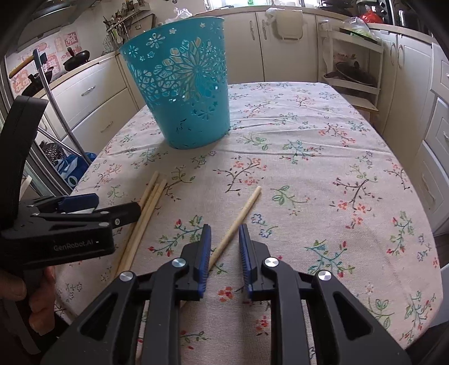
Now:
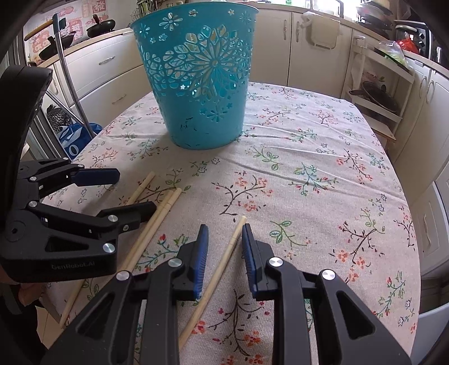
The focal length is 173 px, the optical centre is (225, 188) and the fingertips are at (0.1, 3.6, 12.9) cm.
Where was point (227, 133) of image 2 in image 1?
[217, 128]
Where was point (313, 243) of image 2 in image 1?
[313, 199]
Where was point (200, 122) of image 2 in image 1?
[193, 122]
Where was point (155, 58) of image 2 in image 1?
[147, 73]
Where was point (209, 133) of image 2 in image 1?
[202, 131]
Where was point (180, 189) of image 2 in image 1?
[186, 181]
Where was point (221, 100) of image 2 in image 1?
[207, 100]
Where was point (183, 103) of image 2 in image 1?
[175, 107]
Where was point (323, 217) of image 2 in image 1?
[317, 177]
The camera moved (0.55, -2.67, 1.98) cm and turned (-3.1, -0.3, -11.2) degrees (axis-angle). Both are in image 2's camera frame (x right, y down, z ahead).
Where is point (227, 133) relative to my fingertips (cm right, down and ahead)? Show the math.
In image 1: (217, 128)
Lens distortion: small
With the camera's turn undone = (217, 128) rotated by (3.1, 0.3, 11.2) degrees = (231, 117)
Shift in y = 117 - 133 = -16 px
Pixels from centre = 117 - 188 = -71 px
Depth = (focal length × move down - pixels from centre × move ahead) / shift = (173 × (-2.67) - (-71) × 1.98) / (-16) = (-461.91 - (-140.58)) / (-16) = -321.33 / (-16) = 20.1 cm
Right of the camera ≈ 0.2 cm
Down from the camera ≈ -6.6 cm
Offset = (right, down, depth) - fingertips = (0.2, -6.6, 20.1) - (0.1, 3.6, 12.9) = (0.1, -10.2, 7.2) cm
Between the fingers? no
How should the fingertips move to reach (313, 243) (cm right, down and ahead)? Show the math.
In image 1: (313, 199)
Lens distortion: too large to triangulate
Depth ≈ 12.0 cm
Right of the camera ≈ 7.0 cm
Down from the camera ≈ 4.4 cm
Offset = (right, down, depth) - fingertips = (7.0, 4.4, 12.0) - (0.1, 3.6, 12.9) = (6.9, 0.8, -0.9) cm
Between the fingers? no
